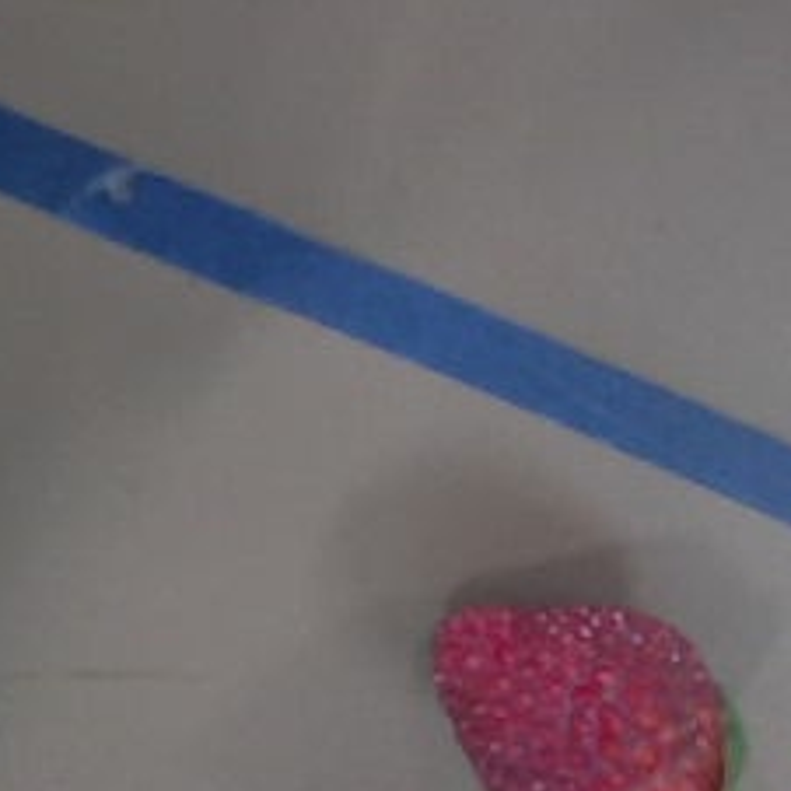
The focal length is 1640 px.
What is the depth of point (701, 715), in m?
0.19
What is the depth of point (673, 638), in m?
0.20
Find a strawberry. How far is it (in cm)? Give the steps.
Location: (582, 712)
Edge pixels: (460, 742), (726, 742)
Apparent span = 726 - 460 = 266 px
Physical span ~ 3.1 cm
Distance = focal length * physical span / apparent span = 1640 * 3.1 / 266 = 19.1 cm
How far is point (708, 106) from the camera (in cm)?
18.2
